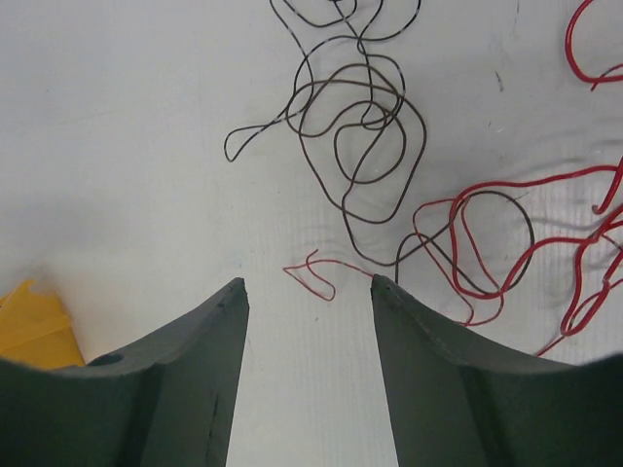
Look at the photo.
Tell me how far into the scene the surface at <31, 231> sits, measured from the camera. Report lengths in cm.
43.4 centimeters
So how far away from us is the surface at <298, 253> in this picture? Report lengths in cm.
29.0 centimeters
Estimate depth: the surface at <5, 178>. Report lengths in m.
0.439 meters
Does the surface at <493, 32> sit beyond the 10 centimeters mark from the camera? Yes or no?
yes
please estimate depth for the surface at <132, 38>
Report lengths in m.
0.325 meters
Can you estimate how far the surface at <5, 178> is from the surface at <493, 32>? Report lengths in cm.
51.5 centimeters
